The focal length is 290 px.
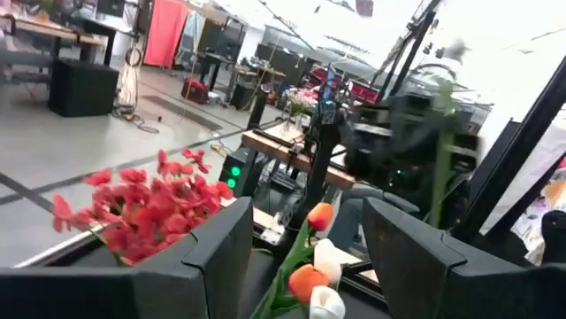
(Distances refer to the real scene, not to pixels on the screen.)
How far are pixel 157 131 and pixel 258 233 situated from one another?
3.28 m

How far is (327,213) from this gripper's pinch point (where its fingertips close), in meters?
0.35

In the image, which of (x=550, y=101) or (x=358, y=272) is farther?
(x=358, y=272)

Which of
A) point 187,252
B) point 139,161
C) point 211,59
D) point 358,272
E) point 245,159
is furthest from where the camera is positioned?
point 211,59

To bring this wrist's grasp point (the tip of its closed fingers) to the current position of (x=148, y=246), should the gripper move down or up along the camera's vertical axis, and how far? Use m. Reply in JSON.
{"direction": "down", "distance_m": 0.063}

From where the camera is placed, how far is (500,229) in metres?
3.23

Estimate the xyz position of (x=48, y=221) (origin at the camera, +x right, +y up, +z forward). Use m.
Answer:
(-1.432, -0.357, 1.717)

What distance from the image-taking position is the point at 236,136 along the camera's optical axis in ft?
15.20

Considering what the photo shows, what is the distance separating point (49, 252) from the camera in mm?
531

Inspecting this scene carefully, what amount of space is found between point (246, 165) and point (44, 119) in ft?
7.54

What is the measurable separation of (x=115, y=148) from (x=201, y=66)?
321.5 centimetres

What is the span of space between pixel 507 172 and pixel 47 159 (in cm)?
291.6

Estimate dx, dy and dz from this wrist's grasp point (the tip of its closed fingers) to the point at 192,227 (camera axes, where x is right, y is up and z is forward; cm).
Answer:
(-9.8, -4.3, 16.2)

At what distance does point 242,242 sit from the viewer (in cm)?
8.6

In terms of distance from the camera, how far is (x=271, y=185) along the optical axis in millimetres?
2867

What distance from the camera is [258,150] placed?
1899mm

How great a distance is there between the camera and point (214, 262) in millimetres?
62

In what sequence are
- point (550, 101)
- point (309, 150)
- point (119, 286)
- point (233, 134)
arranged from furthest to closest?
point (233, 134) > point (309, 150) > point (550, 101) > point (119, 286)

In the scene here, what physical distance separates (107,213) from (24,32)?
393.2cm

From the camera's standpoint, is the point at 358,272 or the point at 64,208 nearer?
the point at 64,208

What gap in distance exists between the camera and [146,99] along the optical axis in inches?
183.53

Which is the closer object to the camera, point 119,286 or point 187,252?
point 119,286

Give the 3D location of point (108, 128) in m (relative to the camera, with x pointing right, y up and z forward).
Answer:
(-2.007, 0.386, 3.237)

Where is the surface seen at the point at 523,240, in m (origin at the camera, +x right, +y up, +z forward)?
(2.406, -0.792, 2.862)

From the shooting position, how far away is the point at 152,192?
284 millimetres

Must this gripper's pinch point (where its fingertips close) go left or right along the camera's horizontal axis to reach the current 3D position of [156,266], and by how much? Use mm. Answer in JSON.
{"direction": "left", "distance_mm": 37}

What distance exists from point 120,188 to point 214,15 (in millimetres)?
5811
